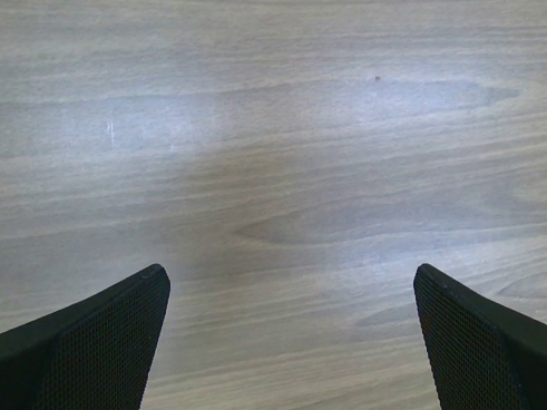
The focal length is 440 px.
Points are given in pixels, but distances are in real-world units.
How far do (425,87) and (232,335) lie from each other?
18.8 cm

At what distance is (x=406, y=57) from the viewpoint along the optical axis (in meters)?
0.253

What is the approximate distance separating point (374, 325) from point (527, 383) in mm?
208

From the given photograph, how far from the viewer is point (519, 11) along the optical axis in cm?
25.8

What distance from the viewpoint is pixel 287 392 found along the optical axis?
270 millimetres

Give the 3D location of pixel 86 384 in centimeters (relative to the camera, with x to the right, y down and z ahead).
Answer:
(-4.1, 4.0, 9.8)

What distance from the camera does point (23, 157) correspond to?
9.31 inches

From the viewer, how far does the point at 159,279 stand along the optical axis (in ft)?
0.475

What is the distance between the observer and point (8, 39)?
0.229 meters

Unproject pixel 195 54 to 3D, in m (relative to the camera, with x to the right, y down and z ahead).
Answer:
(-0.041, -0.081, 0.240)

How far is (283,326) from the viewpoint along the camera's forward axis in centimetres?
26.4

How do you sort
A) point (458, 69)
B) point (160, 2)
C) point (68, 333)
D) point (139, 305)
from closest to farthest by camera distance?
1. point (68, 333)
2. point (139, 305)
3. point (160, 2)
4. point (458, 69)

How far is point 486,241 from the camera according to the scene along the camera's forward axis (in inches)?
10.77

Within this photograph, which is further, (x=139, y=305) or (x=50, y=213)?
(x=50, y=213)

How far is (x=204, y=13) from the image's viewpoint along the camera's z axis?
0.780 feet

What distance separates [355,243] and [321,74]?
10.1 centimetres

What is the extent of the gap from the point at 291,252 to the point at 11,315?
0.157 metres

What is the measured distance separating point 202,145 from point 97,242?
0.078m

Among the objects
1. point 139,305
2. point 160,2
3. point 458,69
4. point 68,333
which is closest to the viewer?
point 68,333

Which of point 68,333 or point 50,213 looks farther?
point 50,213

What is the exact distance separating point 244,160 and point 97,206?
0.083 m

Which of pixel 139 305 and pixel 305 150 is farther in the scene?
pixel 305 150

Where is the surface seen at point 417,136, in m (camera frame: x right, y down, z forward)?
(0.087, -0.041, 0.260)
